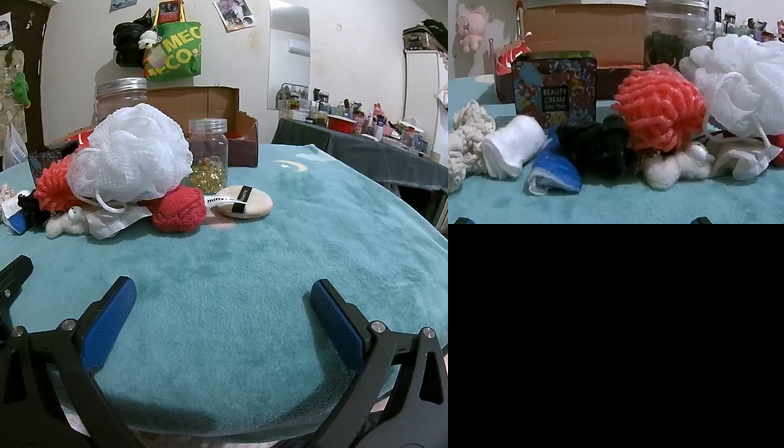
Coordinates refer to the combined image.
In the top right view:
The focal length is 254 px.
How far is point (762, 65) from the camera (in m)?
0.128
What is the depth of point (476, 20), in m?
1.119
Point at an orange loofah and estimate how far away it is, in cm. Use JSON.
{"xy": [660, 105], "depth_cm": 13.2}
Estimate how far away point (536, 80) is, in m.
0.191
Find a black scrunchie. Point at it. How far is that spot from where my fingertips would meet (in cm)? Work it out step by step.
Where the fingertips would meet: at (581, 214), depth ≈ 13.1 cm
Black scrunchie: at (598, 143), depth ≈ 13.7 cm
Ahead = object depth - fingertip depth = 13.7 - 13.1 = 0.6 cm
Right of the fingertips ≈ 0.9 cm
Down from the fingertips ≈ -3.8 cm
Total distance = √(ahead² + right² + down²) = √(0.6² + 0.9² + (-3.8)²) = 4.0 cm
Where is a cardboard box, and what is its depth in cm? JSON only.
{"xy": [581, 27], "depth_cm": 48.8}
